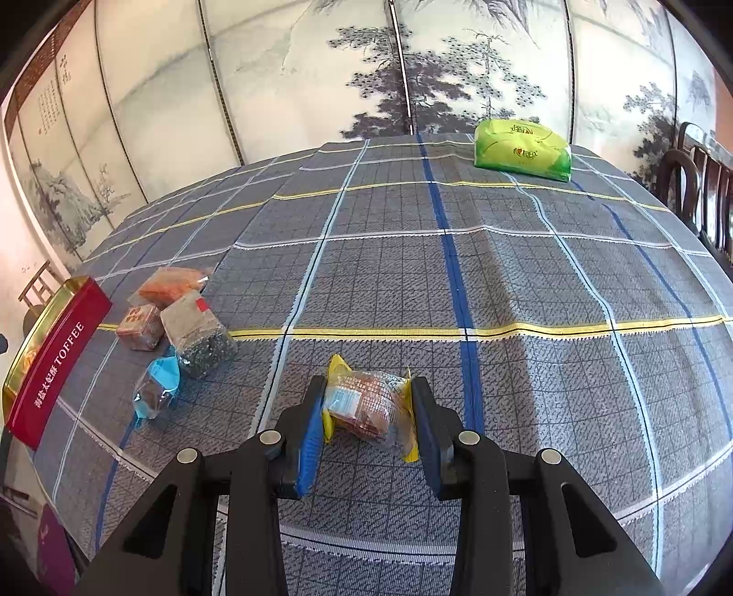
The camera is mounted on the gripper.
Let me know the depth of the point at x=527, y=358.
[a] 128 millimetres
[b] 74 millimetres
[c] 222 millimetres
a
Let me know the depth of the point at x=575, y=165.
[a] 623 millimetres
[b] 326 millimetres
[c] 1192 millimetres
b
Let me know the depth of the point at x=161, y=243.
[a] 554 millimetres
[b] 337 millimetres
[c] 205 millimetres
b
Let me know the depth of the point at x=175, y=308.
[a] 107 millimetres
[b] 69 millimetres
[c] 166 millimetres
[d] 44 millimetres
c
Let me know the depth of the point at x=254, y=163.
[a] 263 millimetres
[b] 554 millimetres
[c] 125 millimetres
b
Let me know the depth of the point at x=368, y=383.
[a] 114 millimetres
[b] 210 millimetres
a
